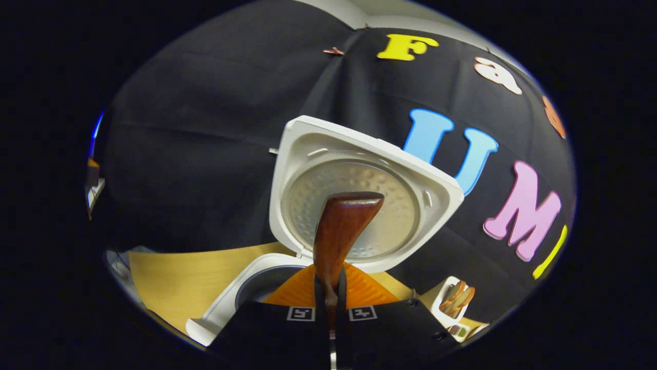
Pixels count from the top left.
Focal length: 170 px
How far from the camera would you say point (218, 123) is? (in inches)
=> 25.5 in
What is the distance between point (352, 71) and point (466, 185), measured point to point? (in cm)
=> 63.7 cm
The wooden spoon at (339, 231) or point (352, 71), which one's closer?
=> the wooden spoon at (339, 231)
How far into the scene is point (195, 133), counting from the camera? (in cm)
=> 58.9 cm
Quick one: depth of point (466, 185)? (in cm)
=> 40.6 cm
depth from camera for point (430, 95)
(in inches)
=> 16.5 in
